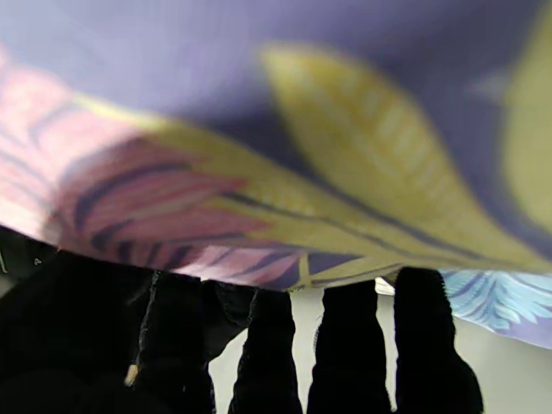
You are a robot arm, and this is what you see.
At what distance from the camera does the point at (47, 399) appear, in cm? 4.9 cm
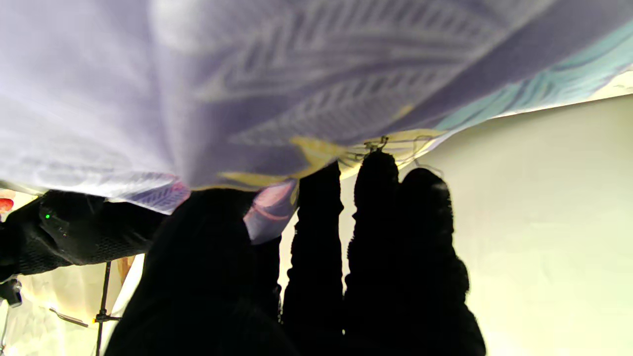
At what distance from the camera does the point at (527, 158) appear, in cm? 39.8 cm
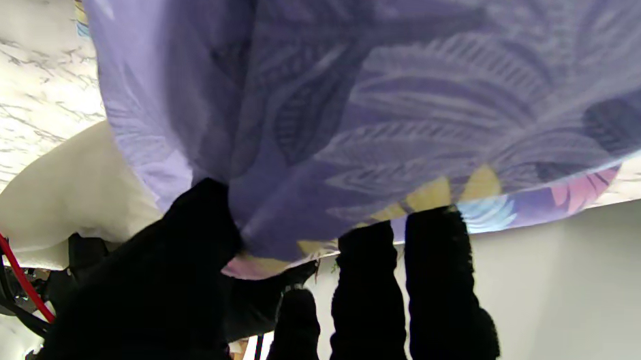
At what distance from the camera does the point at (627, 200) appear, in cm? 42.9 cm
